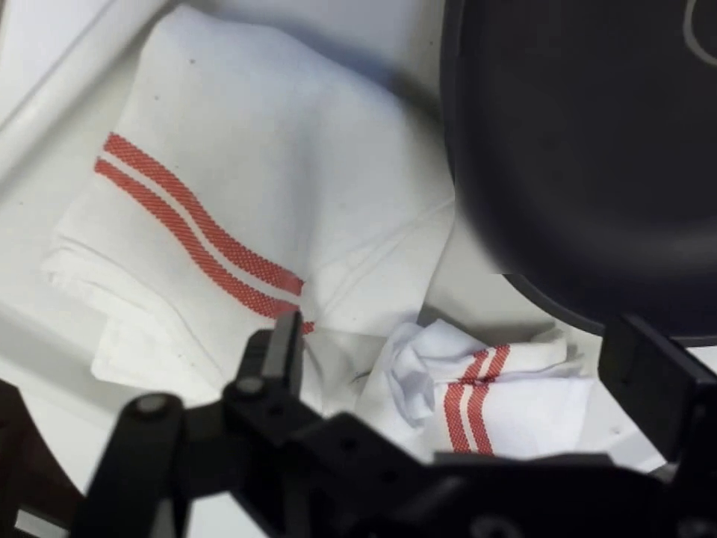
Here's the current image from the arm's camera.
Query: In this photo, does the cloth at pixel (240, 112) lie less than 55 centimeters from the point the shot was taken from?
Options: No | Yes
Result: Yes
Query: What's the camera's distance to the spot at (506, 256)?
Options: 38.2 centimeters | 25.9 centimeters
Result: 25.9 centimeters
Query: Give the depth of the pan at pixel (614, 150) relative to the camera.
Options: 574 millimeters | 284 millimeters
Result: 284 millimeters
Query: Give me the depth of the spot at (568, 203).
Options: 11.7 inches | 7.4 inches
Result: 11.7 inches
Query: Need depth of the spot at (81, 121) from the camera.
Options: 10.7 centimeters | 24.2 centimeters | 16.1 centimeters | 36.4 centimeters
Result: 24.2 centimeters
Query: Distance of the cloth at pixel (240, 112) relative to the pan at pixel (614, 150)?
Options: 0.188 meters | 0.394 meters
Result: 0.188 meters
